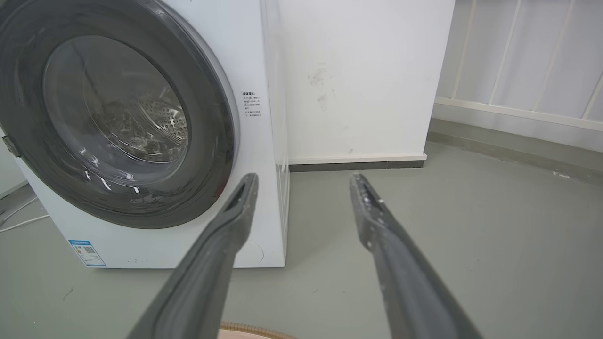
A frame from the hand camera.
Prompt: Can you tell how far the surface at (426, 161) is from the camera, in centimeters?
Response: 126.0 cm

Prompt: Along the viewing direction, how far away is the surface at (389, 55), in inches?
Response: 37.5 in

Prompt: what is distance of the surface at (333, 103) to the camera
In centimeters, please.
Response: 105.3 cm

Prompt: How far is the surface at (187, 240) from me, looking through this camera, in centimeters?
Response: 63.5 cm

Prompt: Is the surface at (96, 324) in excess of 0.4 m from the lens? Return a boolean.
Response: true

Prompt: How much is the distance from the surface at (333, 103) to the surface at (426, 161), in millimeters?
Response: 631 mm

